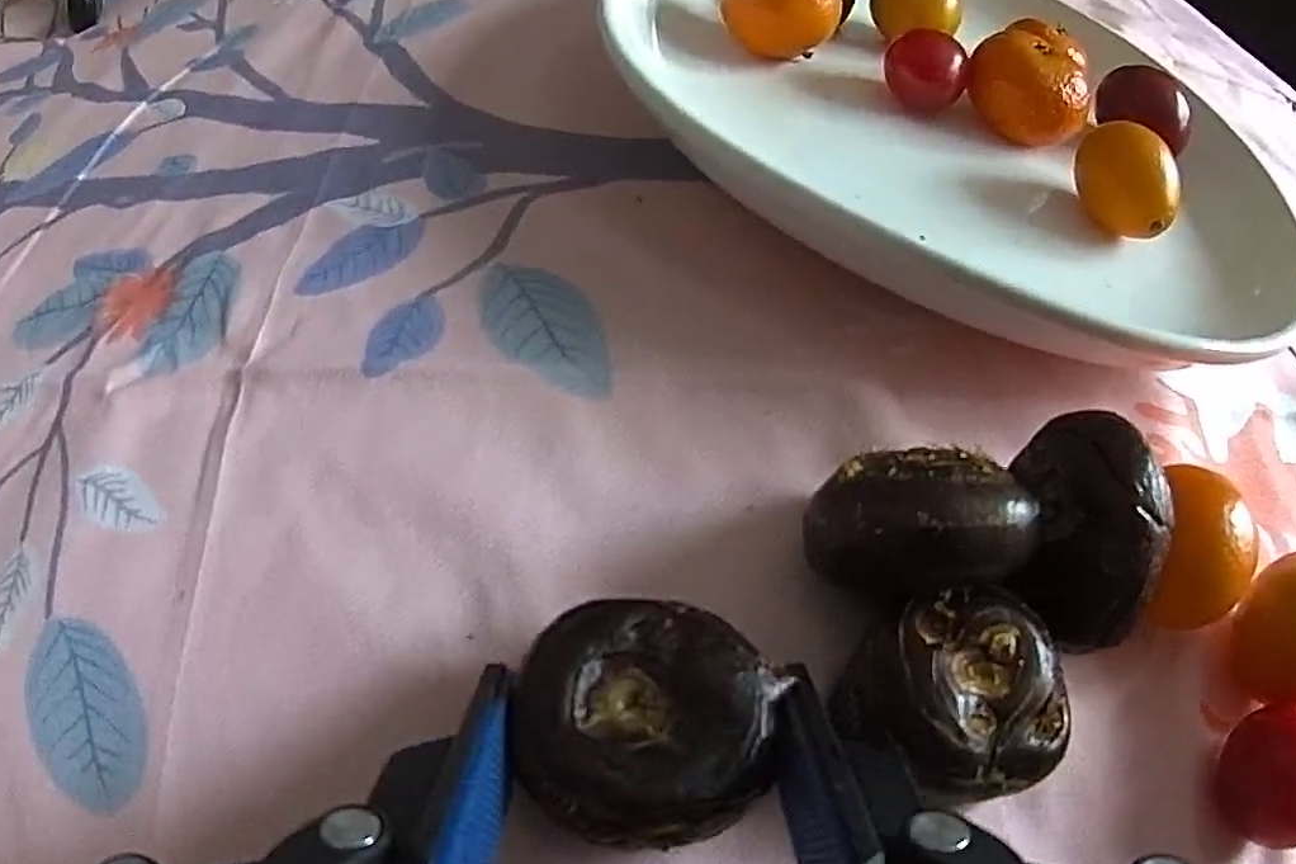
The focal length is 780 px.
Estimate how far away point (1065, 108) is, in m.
0.212
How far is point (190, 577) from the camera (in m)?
0.134
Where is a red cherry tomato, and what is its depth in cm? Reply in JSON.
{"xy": [920, 65], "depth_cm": 21.7}
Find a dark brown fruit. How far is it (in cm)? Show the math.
Location: (644, 707)
Edges: (511, 707), (765, 739)
Size in pixels = √((765 - 511)² + (739 - 707)²) = 256 px
Real size ≈ 3.8 cm
Depth = focal length · real size / size in pixels = 780 · 3.8 / 256 = 11.6 cm
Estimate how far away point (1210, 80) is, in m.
0.321
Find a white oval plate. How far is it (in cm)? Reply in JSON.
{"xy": [955, 220], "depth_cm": 20.3}
